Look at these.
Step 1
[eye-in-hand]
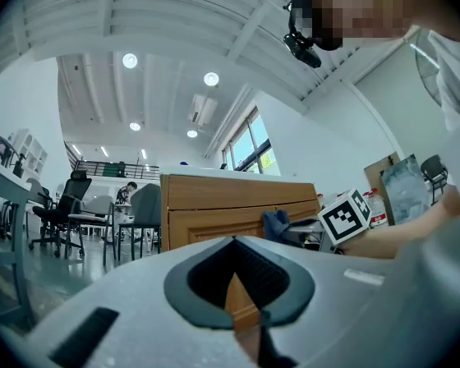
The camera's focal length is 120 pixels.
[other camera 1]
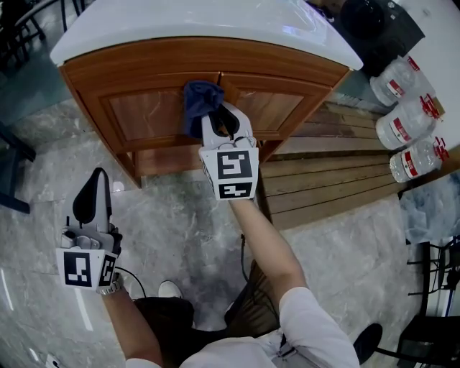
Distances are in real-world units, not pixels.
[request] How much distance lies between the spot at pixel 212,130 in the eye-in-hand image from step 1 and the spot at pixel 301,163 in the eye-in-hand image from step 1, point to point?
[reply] 17.3 ft.
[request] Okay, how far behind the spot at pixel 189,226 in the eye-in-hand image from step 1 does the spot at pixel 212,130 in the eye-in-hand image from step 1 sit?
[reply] 20.2 ft.
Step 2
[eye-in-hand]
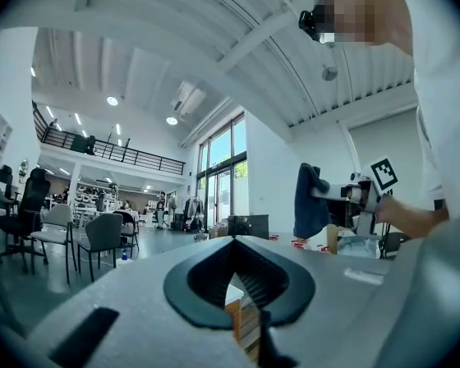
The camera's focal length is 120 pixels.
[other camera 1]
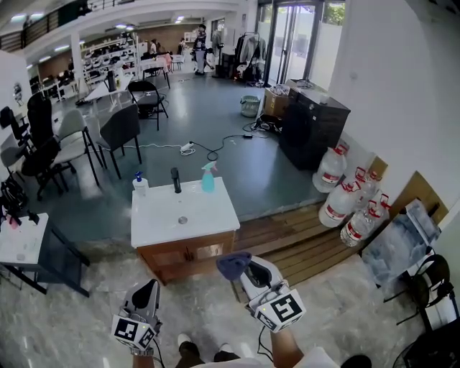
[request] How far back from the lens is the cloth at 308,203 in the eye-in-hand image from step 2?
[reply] 0.7 ft.
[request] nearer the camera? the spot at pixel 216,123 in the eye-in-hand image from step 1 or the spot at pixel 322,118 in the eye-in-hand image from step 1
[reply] The spot at pixel 322,118 in the eye-in-hand image from step 1.
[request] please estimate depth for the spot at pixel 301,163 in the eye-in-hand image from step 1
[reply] 8.3 ft.
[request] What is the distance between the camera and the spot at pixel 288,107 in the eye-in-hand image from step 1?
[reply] 8.9 ft.
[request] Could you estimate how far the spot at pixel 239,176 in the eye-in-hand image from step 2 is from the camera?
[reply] 13.2 ft.
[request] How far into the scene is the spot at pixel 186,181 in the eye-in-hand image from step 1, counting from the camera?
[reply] 0.8 ft.
